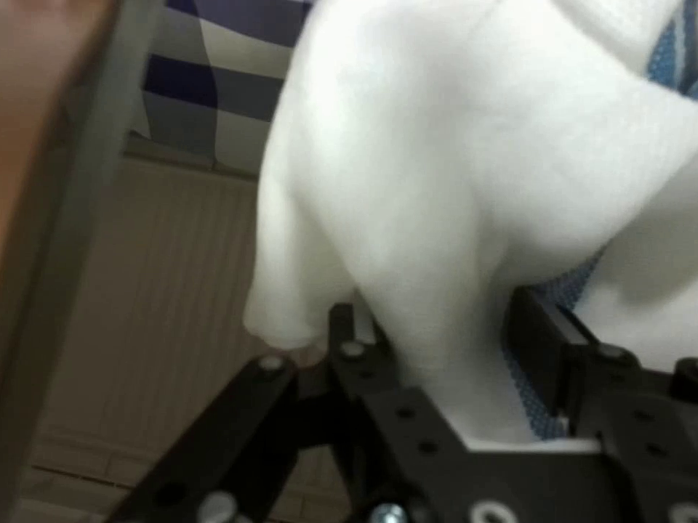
The distance from the camera to pixel column 364, row 156 comes out to 139 mm.
Measured from the camera, pixel column 416, row 92 is 136 mm away.
The camera sees pixel column 686, row 442 at a depth of 91 mm.
Seen from the camera, of pixel column 542, row 57 and pixel column 212, row 444 the further one is pixel column 542, row 57.
For pixel column 660, row 27 versus pixel column 665, row 450, the deeper object is pixel column 660, row 27.
